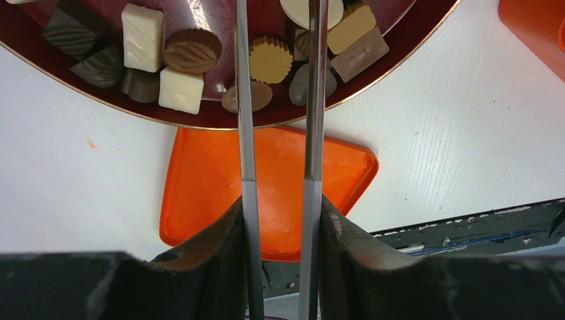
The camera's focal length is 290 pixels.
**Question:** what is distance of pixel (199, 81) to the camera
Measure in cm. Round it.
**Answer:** 19 centimetres

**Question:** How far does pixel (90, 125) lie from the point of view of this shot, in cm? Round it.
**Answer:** 22 centimetres

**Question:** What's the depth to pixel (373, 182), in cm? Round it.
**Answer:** 31 centimetres

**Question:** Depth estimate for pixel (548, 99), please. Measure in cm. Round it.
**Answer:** 26 centimetres

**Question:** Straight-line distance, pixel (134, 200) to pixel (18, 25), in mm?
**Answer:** 167 millimetres

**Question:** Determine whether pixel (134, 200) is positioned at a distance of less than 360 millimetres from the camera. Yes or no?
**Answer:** yes

